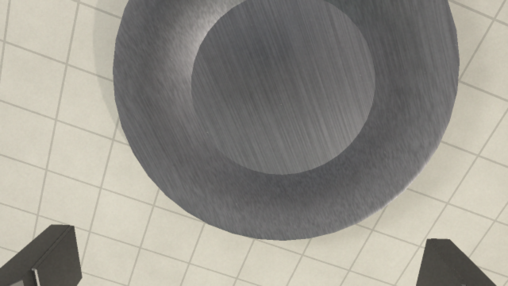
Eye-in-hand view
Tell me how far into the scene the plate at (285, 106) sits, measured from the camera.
Looks like 22.2 cm.
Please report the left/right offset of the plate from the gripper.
Roughly 1.9 cm to the right for the plate.
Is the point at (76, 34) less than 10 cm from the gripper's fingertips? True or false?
False
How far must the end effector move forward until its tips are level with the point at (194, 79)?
13.5 cm along the approach axis.
